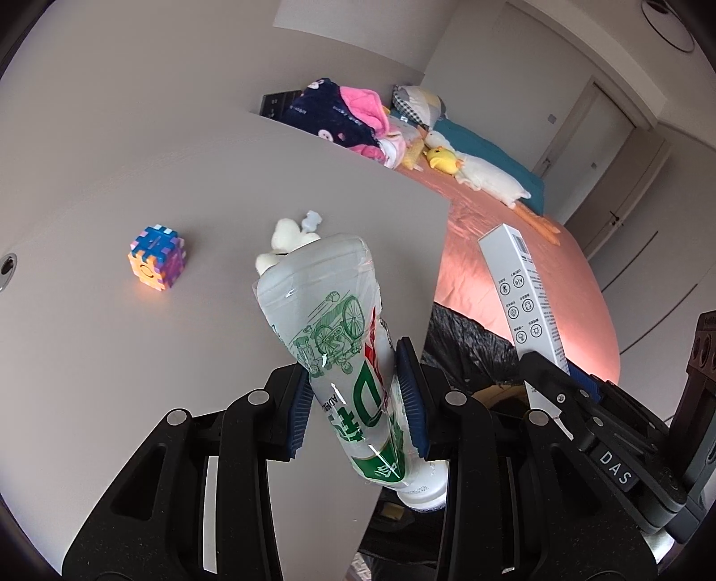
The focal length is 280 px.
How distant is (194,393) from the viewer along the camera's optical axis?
161 millimetres

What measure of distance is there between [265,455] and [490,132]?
3184 mm

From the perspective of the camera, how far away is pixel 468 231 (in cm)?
108.1

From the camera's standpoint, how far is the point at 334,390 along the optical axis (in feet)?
0.299

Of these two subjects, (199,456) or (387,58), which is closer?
(199,456)

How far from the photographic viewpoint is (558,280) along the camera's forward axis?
3.787ft

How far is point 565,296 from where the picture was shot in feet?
3.568

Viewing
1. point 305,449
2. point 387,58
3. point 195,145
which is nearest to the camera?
point 305,449

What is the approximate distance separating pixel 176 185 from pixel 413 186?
1.299 feet

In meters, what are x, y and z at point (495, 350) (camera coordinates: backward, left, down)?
(-0.435, -0.240, 0.116)

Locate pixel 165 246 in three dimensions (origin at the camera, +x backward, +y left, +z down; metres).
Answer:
(-0.183, 0.157, -0.031)

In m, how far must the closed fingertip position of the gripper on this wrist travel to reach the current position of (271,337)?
0.110

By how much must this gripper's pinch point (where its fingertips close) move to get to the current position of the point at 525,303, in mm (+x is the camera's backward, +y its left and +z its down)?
(-19, -104, -23)

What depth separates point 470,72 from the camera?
2001 millimetres

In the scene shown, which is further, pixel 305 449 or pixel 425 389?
pixel 305 449

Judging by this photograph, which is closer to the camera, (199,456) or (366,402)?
(199,456)

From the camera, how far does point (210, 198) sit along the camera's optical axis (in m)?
0.289

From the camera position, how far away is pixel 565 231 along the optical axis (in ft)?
5.971

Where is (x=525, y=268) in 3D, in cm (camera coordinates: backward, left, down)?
(-15.1, -10.5, -1.0)

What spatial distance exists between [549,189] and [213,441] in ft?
15.008

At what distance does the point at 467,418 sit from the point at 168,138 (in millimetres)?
538

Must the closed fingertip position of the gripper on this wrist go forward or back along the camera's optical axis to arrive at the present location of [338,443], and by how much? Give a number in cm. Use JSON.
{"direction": "forward", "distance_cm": 4.7}

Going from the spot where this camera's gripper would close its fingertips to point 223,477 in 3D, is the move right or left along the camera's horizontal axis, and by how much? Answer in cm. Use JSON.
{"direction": "left", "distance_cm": 3.1}

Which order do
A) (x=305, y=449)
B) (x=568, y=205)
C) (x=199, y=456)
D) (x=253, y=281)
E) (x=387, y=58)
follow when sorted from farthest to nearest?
(x=568, y=205)
(x=387, y=58)
(x=253, y=281)
(x=305, y=449)
(x=199, y=456)

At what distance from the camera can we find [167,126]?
32.3 cm

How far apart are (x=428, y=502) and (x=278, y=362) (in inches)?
5.78

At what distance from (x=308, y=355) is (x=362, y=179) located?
1.309 ft
